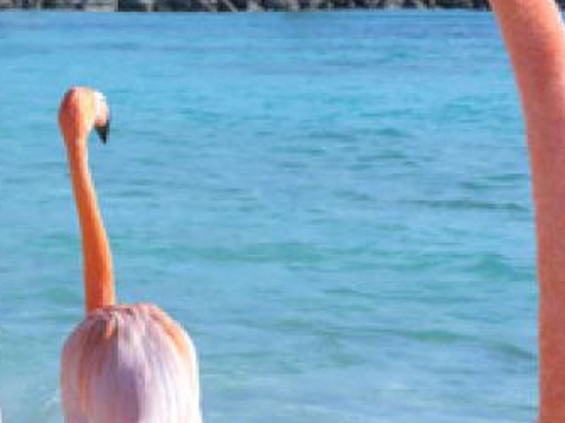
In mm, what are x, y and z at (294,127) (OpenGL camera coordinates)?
(152, 1089, -18630)

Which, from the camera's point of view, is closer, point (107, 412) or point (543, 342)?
point (543, 342)

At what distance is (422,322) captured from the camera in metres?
8.61

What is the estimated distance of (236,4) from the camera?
2278 inches

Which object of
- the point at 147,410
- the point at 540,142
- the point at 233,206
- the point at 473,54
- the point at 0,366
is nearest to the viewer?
the point at 540,142

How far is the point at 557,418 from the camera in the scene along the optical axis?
2161mm

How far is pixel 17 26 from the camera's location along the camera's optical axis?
141 ft

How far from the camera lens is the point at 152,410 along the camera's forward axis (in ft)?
13.6

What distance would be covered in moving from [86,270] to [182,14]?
50.5 meters

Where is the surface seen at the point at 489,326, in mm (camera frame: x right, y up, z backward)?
(1223, -676, -8556)

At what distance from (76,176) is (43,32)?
35.1 meters

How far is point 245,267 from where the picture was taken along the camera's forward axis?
33.1 feet

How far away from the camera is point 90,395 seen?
14.0 feet

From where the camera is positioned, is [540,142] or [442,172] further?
[442,172]

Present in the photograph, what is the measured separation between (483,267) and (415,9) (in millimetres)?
55268

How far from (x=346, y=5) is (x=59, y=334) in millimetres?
55033

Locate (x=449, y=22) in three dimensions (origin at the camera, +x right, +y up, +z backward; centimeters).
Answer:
(588, 666, -5099)

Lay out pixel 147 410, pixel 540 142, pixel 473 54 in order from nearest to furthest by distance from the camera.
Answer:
pixel 540 142, pixel 147 410, pixel 473 54

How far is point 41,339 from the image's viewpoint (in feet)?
26.3

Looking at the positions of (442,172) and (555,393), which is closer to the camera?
(555,393)

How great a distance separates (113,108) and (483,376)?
14116 millimetres

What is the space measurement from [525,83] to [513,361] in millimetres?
5858

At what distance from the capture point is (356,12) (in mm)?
59272
